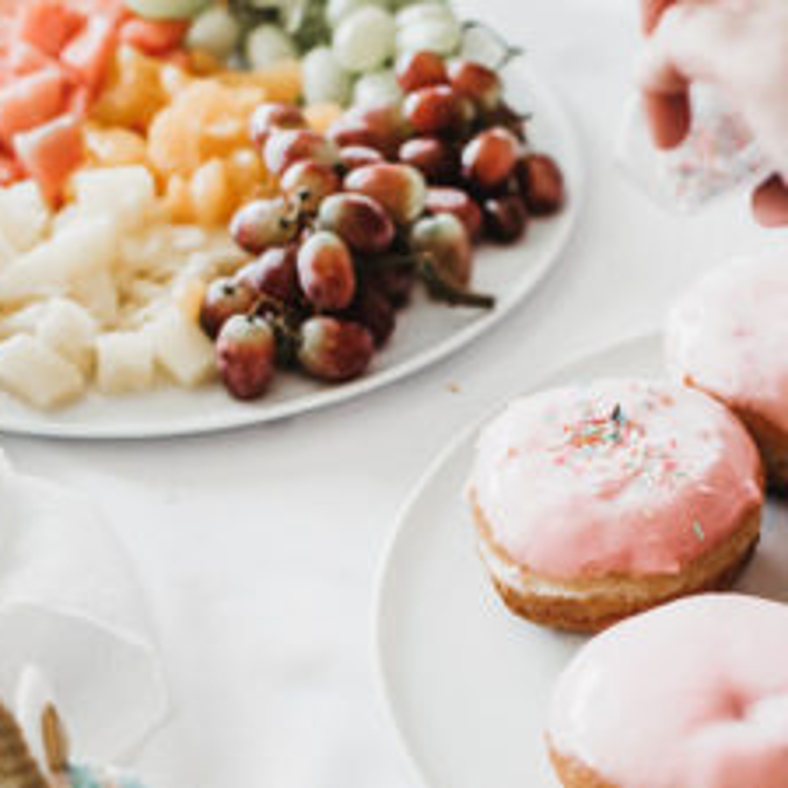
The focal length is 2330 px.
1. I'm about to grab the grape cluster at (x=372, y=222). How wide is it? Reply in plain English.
128mm or so.
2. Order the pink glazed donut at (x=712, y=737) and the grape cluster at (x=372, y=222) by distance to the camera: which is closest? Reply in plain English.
The pink glazed donut is nearer the lens.
